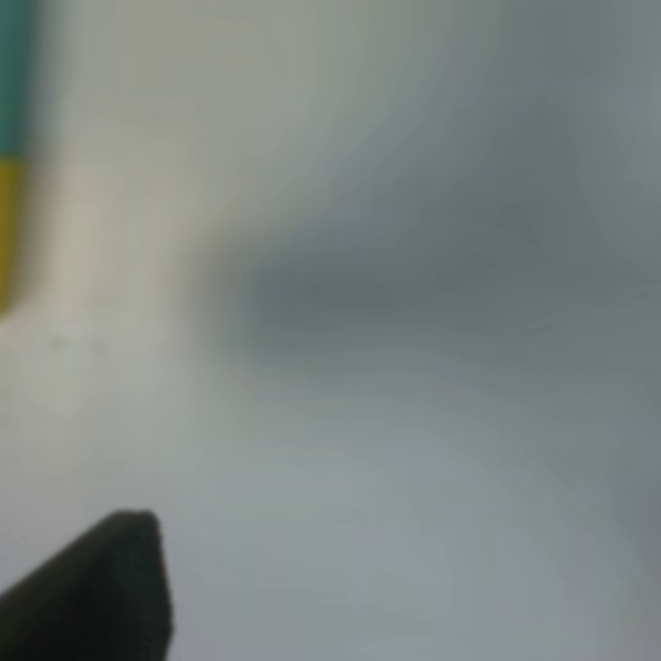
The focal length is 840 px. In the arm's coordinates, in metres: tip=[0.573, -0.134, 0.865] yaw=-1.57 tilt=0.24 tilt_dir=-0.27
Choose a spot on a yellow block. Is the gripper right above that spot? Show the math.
Yellow block: at (7, 168)
Spot straight below the gripper: (407, 381)
Offset right in the picture ≈ -0.092 m
Offset up in the picture ≈ 0.053 m
Picture right, in the arm's axes = (cos(yaw), sin(yaw)) = (cos(-1.57), sin(-1.57)) = (0.001, -1.000)
Picture up, in the arm's axes = (-sin(yaw), cos(yaw)) = (1.000, 0.001)
Move = offset right · picture right + offset up · picture up = -0.092 · (0.001, -1.000) + 0.053 · (1.000, 0.001) = (0.053, 0.092) m
New position = tip + move = (0.573, -0.134) + (0.053, 0.092) = (0.626, -0.042) m
Distance to move = √(0.053² + 0.092²) = 0.106 m
Lined up (within 0.02 m)? 0.106 ≥ 0.02, so no
